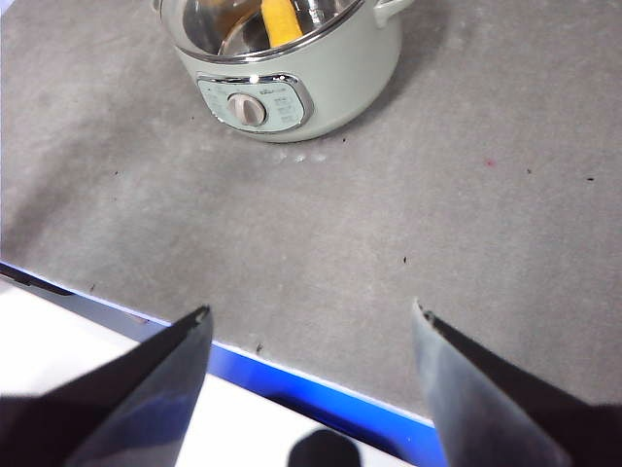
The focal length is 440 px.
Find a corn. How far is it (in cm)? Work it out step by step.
Position in the image: (279, 21)
Endpoints: (264, 25), (296, 16)
Span in the image = sqrt((296 - 264)**2 + (25 - 16)**2) = 33 px
True span ~ 3.7 cm
Distance = focal length * true span / span in the image = 440 * 3.7 / 33 = 49.3 cm
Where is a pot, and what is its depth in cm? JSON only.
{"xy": [321, 67], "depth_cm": 40.9}
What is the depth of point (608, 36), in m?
0.468
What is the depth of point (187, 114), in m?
0.581
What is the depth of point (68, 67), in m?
0.696
